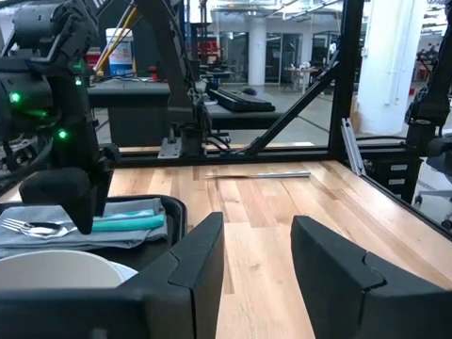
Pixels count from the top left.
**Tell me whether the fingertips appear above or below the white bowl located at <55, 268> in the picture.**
above

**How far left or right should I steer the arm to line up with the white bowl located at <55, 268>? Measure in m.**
left by 0.173 m

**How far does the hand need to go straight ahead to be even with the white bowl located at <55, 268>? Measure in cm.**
about 13.5 cm

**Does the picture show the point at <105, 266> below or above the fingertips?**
below

